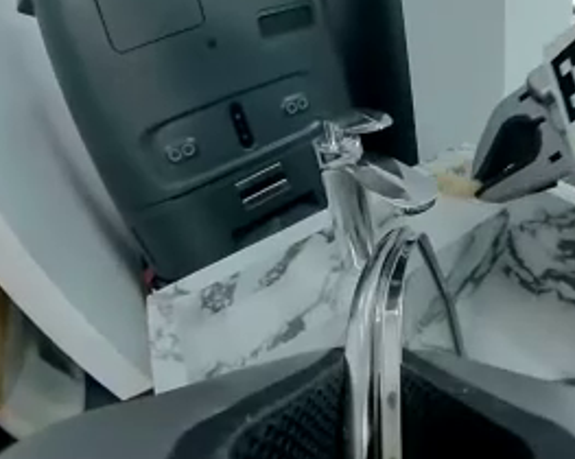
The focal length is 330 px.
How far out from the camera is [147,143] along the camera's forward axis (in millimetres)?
602

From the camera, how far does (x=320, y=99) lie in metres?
0.677

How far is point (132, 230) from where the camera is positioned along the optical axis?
2.411ft

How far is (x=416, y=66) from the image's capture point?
0.600 m

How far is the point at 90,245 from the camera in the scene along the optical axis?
0.796 m

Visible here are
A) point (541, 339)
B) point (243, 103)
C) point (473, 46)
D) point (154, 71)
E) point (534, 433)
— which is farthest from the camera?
point (243, 103)

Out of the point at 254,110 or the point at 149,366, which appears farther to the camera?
the point at 149,366

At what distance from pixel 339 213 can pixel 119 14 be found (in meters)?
0.507

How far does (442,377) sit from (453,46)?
0.590 meters

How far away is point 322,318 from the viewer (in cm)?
32.9

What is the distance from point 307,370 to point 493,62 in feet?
1.774

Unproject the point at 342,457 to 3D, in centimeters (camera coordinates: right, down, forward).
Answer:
(1.5, 7.6, 9.8)

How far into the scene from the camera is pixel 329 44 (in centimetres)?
64.4

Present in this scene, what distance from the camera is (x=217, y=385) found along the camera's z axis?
0.083 meters

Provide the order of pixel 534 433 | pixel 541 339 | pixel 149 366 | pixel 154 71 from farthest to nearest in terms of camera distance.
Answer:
pixel 149 366 > pixel 154 71 > pixel 541 339 > pixel 534 433

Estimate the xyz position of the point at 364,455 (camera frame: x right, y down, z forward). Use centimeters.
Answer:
(2.1, 7.2, 9.3)

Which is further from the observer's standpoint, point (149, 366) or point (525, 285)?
point (149, 366)

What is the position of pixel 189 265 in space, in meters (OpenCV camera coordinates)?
(-0.222, 0.082, 0.758)

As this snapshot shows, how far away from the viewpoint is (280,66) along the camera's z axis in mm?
612

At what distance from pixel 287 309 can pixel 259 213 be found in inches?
16.03

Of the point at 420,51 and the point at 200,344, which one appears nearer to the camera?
the point at 200,344

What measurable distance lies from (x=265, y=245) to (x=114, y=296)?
60.2cm

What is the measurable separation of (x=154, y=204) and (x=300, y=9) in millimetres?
488
